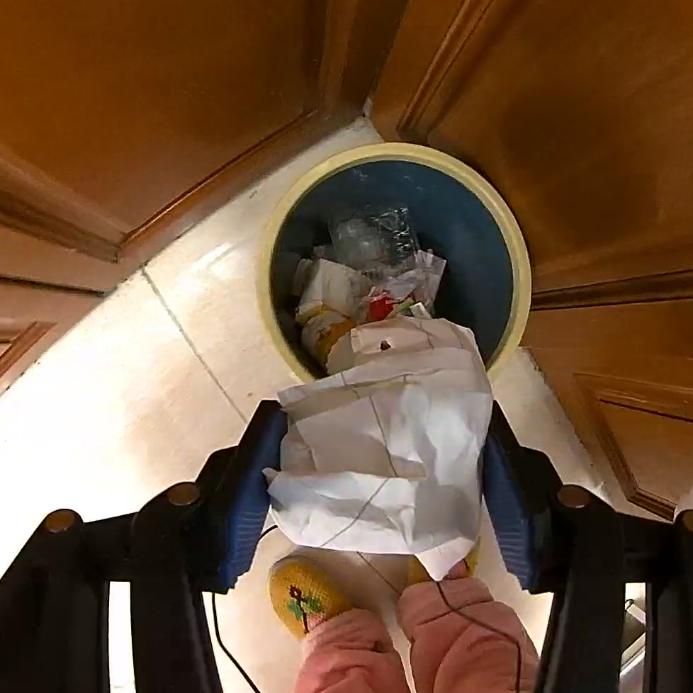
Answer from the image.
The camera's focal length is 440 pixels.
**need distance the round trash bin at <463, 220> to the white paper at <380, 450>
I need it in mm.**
It's about 359 mm.

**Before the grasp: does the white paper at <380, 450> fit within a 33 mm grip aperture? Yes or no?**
no

